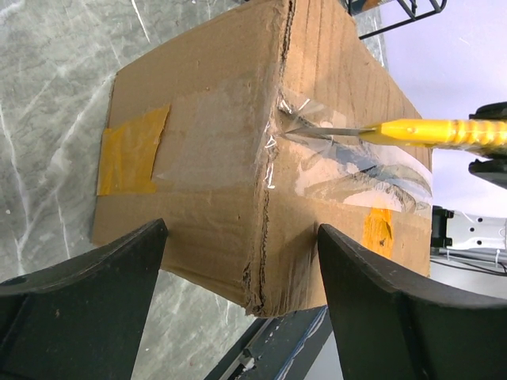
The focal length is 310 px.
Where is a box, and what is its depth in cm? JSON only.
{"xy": [200, 156], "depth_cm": 15.0}
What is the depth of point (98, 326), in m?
0.09
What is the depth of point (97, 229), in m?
0.23
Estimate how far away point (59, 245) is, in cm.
22.7
